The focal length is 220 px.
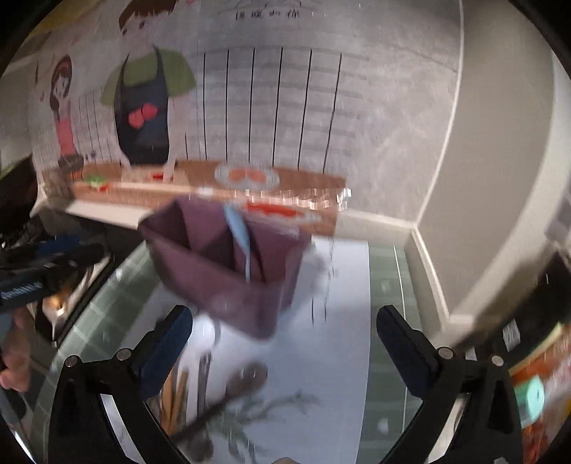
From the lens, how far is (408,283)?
29.1cm

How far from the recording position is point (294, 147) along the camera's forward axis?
1.030 feet

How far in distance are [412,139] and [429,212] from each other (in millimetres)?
124

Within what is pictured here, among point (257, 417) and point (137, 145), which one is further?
point (137, 145)

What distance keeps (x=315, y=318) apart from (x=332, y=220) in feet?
0.570

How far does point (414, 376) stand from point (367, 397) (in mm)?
176

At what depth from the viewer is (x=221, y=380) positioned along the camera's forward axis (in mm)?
195

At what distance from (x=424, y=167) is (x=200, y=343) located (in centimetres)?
40.4

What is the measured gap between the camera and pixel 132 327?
8.74 inches

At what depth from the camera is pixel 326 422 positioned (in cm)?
16.6

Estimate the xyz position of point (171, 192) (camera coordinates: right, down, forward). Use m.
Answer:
(-0.229, -0.102, 0.396)

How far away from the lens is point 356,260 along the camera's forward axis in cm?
34.0

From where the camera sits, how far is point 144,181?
401 mm

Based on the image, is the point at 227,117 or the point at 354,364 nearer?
the point at 354,364

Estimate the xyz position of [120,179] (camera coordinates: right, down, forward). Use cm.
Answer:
(-39.6, -15.3, 40.7)

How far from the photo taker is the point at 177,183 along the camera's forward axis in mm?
391

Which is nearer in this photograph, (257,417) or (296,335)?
(257,417)

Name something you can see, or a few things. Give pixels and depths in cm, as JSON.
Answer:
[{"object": "white spoon", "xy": [206, 330], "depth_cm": 24.0}, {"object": "dark spoon", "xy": [246, 380], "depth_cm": 19.8}]
